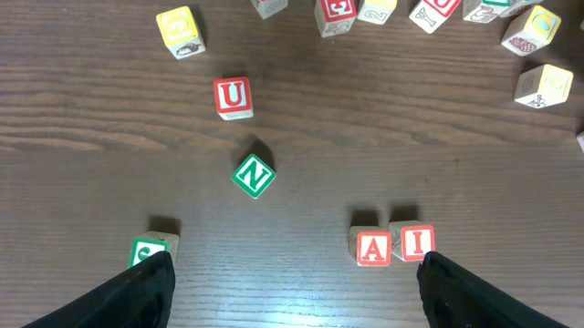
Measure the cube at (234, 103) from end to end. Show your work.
Actual span ≈ 3.5 cm
Endpoints: (231, 79), (236, 118)
Apparent span = √((236 − 231)² + (118 − 79)²) = 39 px
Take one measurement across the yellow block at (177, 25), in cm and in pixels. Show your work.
Actual span ≈ 3.1 cm
Endpoints: (160, 31), (194, 20)
Apparent span = √((194 − 160)² + (31 − 20)²) = 36 px
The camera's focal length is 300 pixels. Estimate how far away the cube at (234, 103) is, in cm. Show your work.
Distance = focal length × actual span / apparent span = 300 × 3.5 / 39 = 26.9 cm
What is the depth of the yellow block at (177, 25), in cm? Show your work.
Distance = focal length × actual span / apparent span = 300 × 3.1 / 36 = 25.8 cm
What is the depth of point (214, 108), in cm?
28.7
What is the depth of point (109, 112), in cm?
28.0
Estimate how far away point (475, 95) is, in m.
0.30
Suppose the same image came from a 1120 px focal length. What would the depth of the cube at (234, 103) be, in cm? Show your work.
Distance = focal length × actual span / apparent span = 1120 × 3.5 / 39 = 100.5 cm
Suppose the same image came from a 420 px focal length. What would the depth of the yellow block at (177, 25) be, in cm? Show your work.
Distance = focal length × actual span / apparent span = 420 × 3.1 / 36 = 36.2 cm
